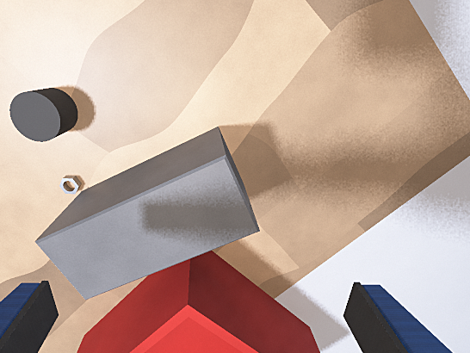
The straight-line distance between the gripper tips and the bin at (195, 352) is 24 centimeters.
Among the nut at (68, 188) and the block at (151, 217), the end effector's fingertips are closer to the block.
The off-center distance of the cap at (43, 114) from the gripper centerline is 10 centimeters left.
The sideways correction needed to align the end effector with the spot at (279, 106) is 5 centimeters right.
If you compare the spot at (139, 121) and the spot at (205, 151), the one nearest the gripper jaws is the spot at (205, 151).
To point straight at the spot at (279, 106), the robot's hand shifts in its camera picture up.
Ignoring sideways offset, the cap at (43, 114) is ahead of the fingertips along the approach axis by 11 centimeters.
